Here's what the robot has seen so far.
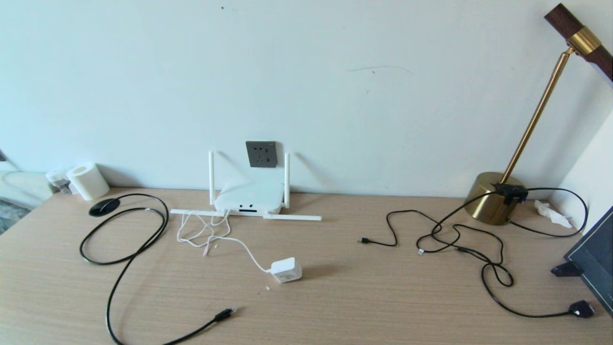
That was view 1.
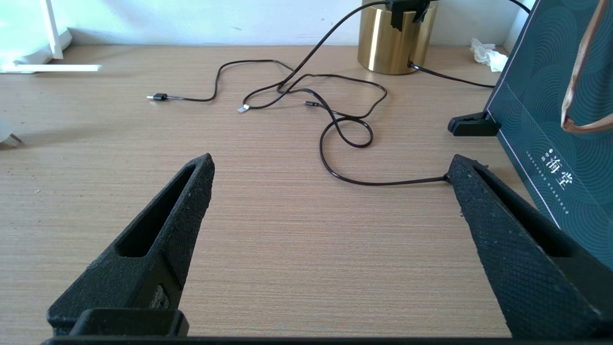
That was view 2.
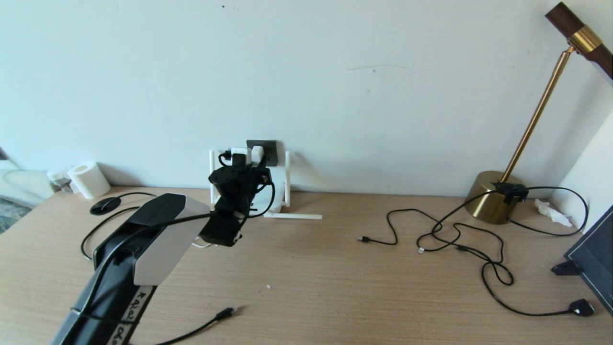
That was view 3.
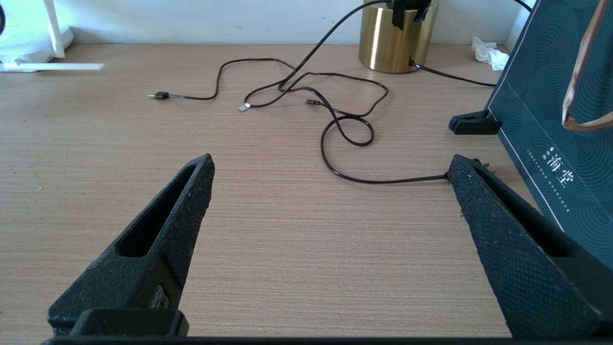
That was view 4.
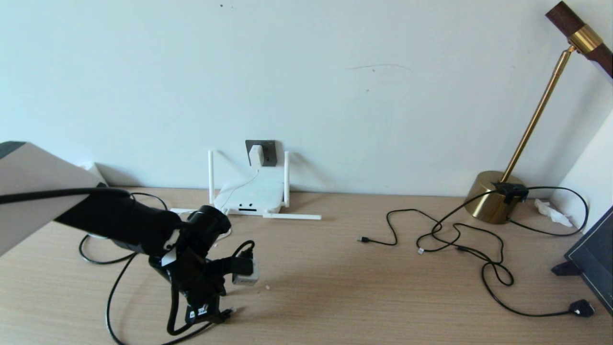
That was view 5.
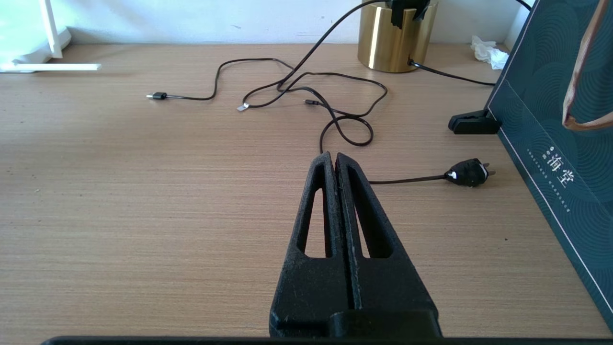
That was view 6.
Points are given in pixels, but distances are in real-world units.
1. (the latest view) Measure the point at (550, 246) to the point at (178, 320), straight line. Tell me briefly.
About 36.9 cm.
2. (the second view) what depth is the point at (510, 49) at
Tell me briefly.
Estimated at 58.9 cm.
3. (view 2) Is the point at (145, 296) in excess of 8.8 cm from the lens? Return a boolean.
false
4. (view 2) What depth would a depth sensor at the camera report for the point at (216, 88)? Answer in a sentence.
I'd say 52.1 cm.
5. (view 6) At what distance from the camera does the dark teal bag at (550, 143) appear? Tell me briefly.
Somewhere near 33.5 cm.
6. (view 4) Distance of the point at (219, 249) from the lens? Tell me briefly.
Maybe 31.4 cm.
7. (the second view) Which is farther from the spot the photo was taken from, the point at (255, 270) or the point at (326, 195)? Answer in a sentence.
The point at (326, 195), it's more distant.
